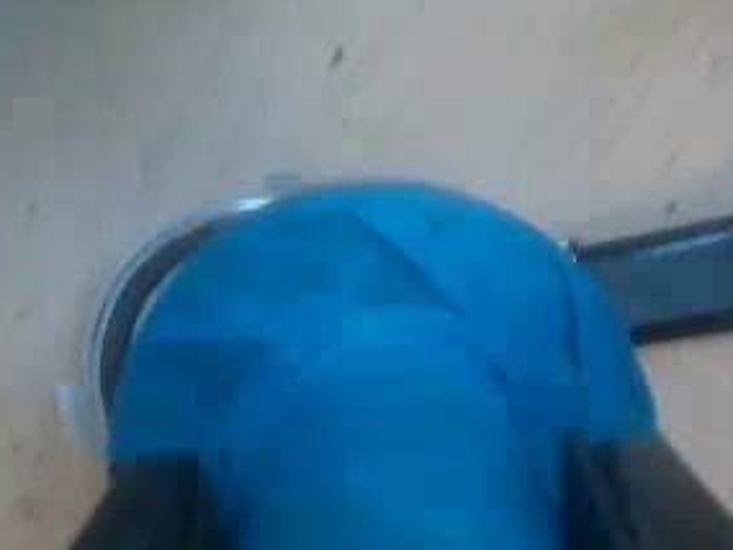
Weighing point 14,37 against the blue tamper at 366,386 for camera distance, the nearer is the blue tamper at 366,386.
Relative to the camera, point 487,481 sits at a depth of 109 mm.
The distance from the blue tamper at 366,386 to point 657,371 is 193 mm.
From the camera's viewpoint, the farther of point 70,433 and point 389,266 is point 70,433.
With point 207,296 set to zero depth, point 657,371 sits at 166 mm.
From the viewpoint of this photo, point 361,106 is 312 mm away.
Between point 14,37 and point 389,266, the distance is 188 mm.
